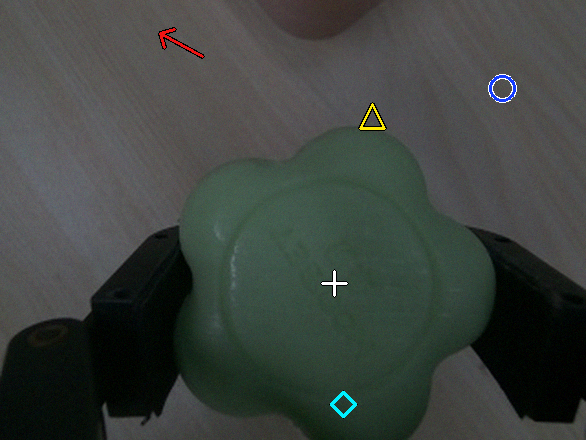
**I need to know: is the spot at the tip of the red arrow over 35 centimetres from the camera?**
no

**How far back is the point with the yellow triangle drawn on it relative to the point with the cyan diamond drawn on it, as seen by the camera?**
~9.2 centimetres

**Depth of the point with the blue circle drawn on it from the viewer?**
~16.4 centimetres

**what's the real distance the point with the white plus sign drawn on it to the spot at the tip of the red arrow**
~13.6 centimetres

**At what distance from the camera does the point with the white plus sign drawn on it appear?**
~6.9 centimetres

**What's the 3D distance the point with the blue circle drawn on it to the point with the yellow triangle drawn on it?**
~5.6 centimetres

